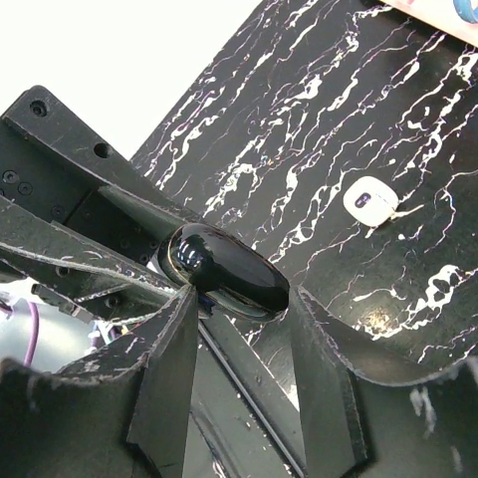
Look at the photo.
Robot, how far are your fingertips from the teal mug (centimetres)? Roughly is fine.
About 38 cm from the teal mug.

